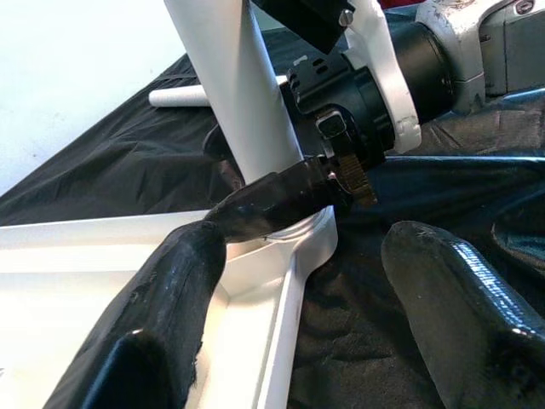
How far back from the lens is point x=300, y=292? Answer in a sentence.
I'd estimate 18.9 cm.
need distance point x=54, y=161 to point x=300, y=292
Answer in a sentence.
I get 39.7 cm.
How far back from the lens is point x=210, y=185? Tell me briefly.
28.3 cm, roughly.
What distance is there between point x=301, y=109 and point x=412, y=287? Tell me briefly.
~9.9 cm
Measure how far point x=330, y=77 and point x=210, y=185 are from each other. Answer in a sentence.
They're about 15.7 cm apart.
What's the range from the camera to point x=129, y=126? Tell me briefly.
About 45.4 cm.
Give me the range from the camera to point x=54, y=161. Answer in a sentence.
It's about 43.7 cm away.
